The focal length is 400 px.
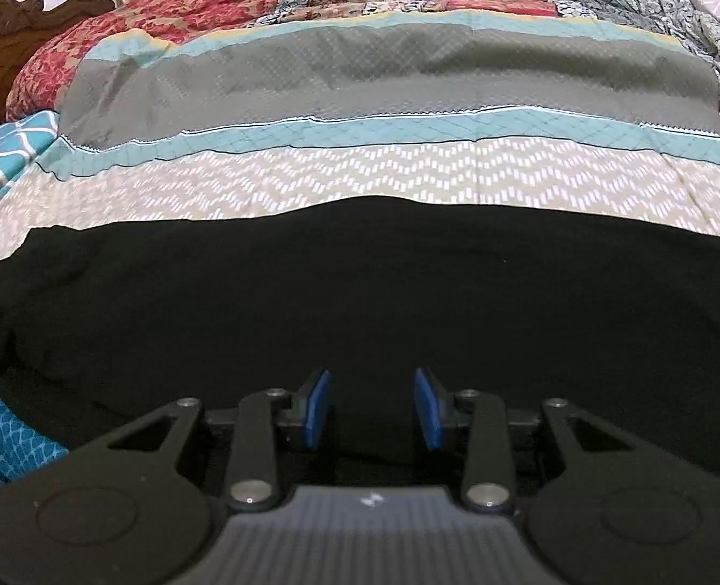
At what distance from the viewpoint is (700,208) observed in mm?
269

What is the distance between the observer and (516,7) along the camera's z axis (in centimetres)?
57.9

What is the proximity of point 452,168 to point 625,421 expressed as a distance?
0.28 m

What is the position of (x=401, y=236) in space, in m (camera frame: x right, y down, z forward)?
(0.028, -0.038, 0.273)

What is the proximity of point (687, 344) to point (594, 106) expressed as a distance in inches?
15.97

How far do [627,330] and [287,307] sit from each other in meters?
0.21

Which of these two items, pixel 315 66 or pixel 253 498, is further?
pixel 315 66

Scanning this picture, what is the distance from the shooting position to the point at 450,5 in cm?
62.3

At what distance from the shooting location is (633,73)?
1.471ft

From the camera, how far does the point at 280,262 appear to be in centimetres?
27.1

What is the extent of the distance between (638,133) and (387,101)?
0.34m

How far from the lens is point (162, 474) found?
0.06m

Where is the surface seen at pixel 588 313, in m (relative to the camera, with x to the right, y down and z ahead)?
(0.135, 0.013, 0.211)

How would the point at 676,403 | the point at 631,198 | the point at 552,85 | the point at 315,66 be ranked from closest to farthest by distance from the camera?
the point at 676,403, the point at 631,198, the point at 552,85, the point at 315,66

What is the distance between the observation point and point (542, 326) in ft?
0.69

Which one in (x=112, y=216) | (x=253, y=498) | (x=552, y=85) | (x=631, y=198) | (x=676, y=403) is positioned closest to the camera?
(x=253, y=498)

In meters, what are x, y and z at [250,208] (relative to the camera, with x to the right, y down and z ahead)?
(-0.106, -0.080, 0.371)

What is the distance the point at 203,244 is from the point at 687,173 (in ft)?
1.59

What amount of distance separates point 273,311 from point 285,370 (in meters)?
0.04

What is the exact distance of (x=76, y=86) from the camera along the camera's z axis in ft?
2.10

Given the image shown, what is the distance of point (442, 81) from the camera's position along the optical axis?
1.749ft

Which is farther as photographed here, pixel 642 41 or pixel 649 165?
pixel 642 41
